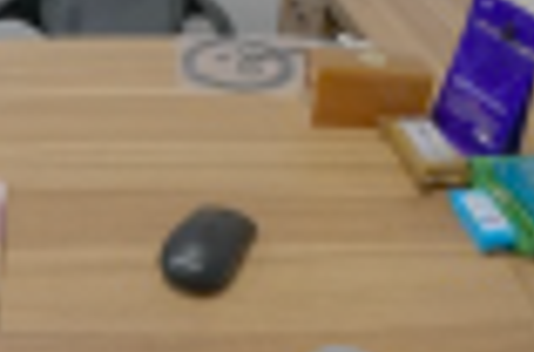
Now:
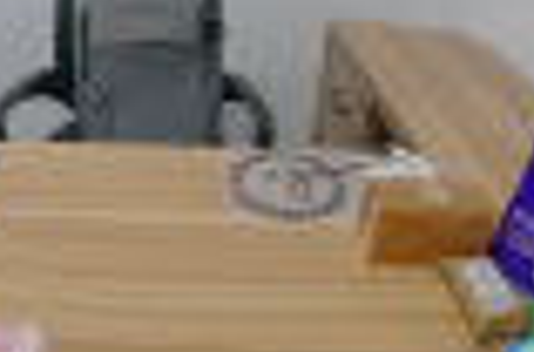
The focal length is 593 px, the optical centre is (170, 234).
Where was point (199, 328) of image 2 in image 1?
[150, 175]
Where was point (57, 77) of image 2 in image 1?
[24, 0]
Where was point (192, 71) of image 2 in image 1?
out of view
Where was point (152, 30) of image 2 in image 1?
out of view
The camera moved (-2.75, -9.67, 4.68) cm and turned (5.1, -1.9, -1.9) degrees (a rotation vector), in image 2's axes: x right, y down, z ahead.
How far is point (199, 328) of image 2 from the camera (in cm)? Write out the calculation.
In image 1: (150, 175)
Lens distortion: small
Corrected for the turn = (150, 175) rotated by (-5.1, 1.9, 1.9) degrees = (171, 228)
Parallax in y = 228 - 328 = -100 px
Pixels from centre = 228 - 234 = -6 px
Depth = (focal length × move down - pixels from centre × move ahead) / parallax = (593 × (-9.67) - (-6) × 4.68) / (-100) = (-5734.31 - (-28.08)) / (-100) = -5706.23 / (-100) = 57.1 cm
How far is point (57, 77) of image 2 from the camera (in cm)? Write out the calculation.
In image 1: (24, 0)
Lens distortion: too large to triangulate
Depth ≈ 144.2 cm
